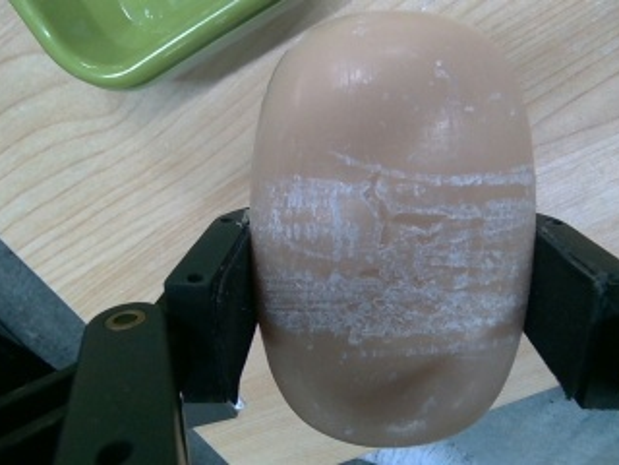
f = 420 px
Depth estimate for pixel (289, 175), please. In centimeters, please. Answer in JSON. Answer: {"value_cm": 6.9}
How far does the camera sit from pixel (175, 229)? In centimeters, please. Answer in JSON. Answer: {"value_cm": 19.3}
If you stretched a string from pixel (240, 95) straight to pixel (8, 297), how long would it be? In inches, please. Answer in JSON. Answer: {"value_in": 48.5}
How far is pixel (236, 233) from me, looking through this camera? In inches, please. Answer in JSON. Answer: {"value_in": 3.1}
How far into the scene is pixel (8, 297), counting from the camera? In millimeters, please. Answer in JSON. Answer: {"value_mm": 1128}
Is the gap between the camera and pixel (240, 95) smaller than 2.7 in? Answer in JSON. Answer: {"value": false}
